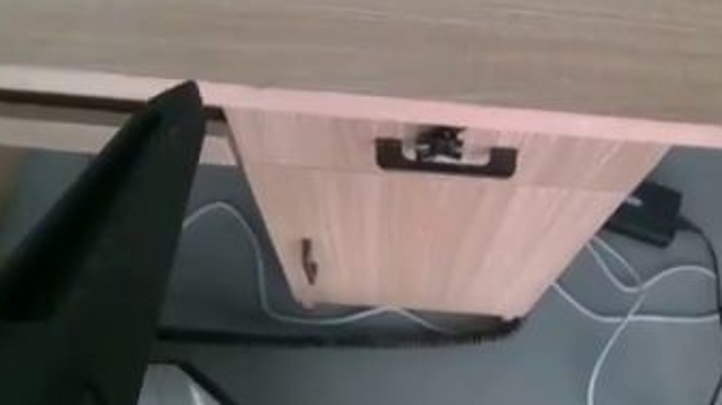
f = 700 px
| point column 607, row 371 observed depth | 109.8cm |
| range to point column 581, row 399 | 108.4cm |
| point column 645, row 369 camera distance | 110.1cm |
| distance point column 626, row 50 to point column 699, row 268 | 83.4cm |
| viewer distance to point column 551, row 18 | 46.1cm |
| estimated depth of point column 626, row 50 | 45.4cm |
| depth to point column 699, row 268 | 115.7cm |
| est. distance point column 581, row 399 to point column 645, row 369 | 11.8cm |
